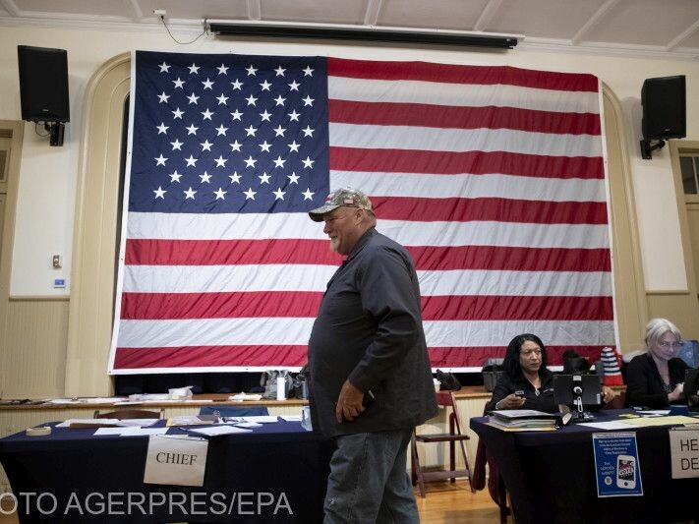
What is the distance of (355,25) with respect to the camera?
5.63 meters

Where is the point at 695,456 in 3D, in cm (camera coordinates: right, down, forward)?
(140, 79, 231)

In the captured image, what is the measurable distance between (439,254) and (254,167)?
1.83 meters

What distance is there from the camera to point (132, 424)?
262cm

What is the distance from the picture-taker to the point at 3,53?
17.0 feet

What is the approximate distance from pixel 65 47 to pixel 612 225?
17.6 feet

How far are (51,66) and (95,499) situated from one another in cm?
392

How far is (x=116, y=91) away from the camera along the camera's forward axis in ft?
17.0

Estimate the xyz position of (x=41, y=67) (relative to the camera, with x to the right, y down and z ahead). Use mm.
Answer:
(-2525, -1598, 4809)

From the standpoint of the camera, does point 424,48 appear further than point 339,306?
Yes

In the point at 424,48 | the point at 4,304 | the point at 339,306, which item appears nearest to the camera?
the point at 339,306

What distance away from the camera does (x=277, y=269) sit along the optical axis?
16.3ft

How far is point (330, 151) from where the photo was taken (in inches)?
207

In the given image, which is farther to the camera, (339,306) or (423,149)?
(423,149)

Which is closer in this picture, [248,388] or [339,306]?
[339,306]

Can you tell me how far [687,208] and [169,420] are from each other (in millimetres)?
5565

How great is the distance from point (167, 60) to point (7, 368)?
9.59 feet

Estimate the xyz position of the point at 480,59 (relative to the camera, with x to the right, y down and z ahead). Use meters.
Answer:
(1.32, -2.05, 5.84)

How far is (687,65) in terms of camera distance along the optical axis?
20.4 feet

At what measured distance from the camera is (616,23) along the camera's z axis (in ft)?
18.7

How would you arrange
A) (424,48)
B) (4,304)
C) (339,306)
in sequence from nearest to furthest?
(339,306) < (4,304) < (424,48)

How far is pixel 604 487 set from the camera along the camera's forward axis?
86.9 inches

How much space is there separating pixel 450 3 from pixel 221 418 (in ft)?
14.2
